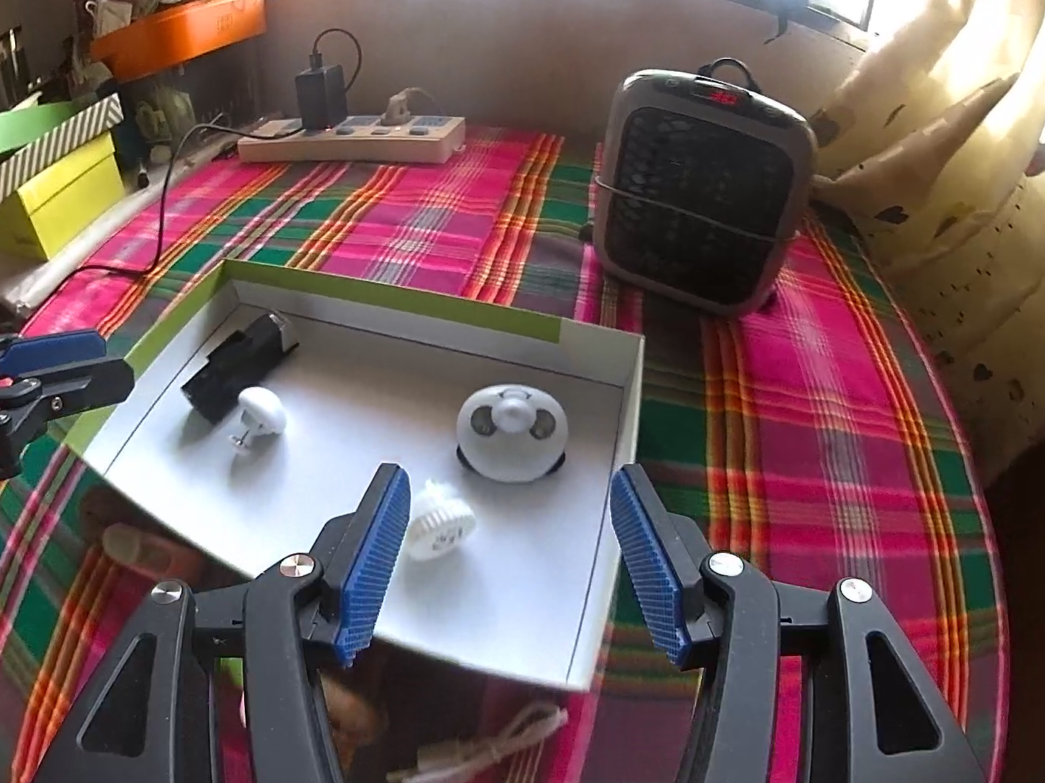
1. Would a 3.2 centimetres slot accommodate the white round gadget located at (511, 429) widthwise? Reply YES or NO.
NO.
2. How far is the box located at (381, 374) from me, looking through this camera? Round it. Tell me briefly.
The box located at (381, 374) sits 22 centimetres from the camera.
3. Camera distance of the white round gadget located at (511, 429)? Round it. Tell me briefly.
The white round gadget located at (511, 429) is at a depth of 18 centimetres.
